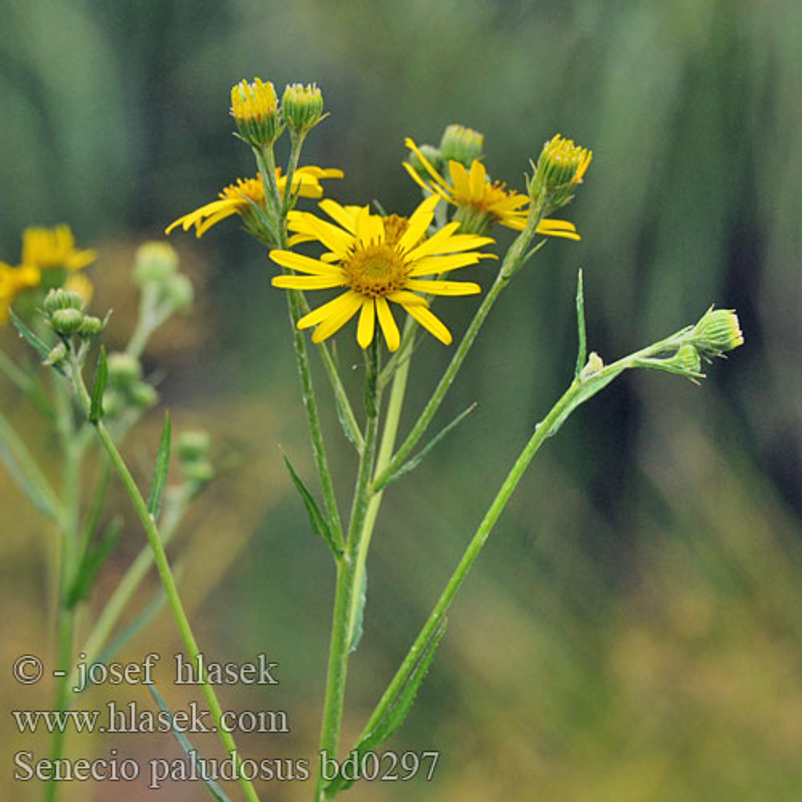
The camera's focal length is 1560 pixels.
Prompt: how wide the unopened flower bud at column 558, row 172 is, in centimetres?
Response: 0.8 centimetres

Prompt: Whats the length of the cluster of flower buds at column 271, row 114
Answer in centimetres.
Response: 1.4 centimetres

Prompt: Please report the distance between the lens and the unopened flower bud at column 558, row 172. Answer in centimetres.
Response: 24.7 centimetres

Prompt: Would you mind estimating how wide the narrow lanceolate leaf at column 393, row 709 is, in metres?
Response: 0.003 metres

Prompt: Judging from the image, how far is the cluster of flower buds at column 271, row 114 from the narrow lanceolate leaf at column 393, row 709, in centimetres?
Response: 9.4 centimetres

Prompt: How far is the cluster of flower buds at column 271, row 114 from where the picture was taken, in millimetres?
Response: 242 millimetres

